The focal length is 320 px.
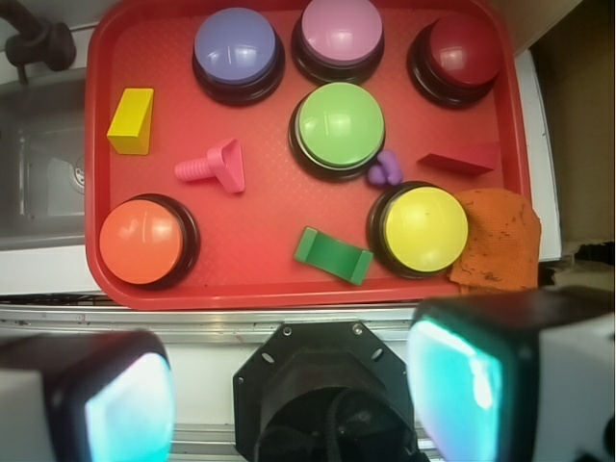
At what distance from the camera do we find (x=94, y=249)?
28.5 cm

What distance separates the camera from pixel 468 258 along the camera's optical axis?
272mm

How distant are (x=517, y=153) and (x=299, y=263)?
227mm

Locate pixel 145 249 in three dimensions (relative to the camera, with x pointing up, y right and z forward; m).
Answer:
(-0.012, -0.124, 0.266)

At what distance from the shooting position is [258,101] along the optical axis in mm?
302

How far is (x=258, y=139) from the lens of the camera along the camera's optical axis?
30.4cm

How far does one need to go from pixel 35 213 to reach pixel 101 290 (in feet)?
0.350

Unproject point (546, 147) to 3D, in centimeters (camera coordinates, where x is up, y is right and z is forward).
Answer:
(8.9, 25.8, 30.3)

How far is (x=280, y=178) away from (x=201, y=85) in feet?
0.386

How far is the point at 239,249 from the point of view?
30.0cm

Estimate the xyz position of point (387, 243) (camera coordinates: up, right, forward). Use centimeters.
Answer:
(-0.6, 8.0, 26.7)

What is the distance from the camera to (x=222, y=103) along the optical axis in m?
0.303

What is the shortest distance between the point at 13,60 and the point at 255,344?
1.199 ft

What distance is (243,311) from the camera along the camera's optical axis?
0.960 ft

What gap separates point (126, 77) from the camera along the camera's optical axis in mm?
305

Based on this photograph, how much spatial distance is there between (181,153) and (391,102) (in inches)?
8.14

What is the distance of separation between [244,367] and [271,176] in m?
0.174

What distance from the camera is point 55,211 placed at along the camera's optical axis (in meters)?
0.302
